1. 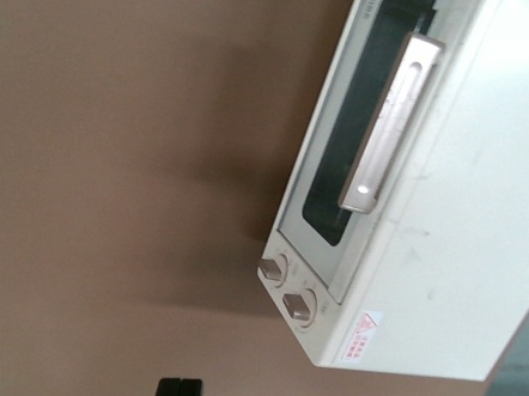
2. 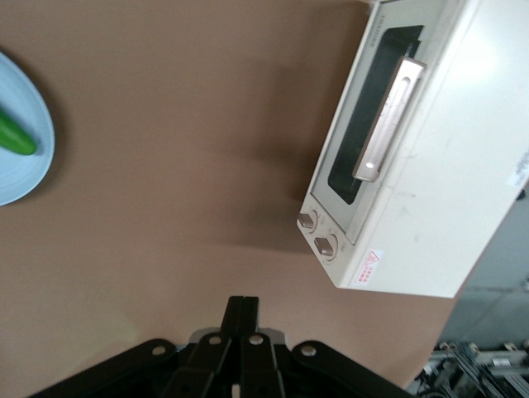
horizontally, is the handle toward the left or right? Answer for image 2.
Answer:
right
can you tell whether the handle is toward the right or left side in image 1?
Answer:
right
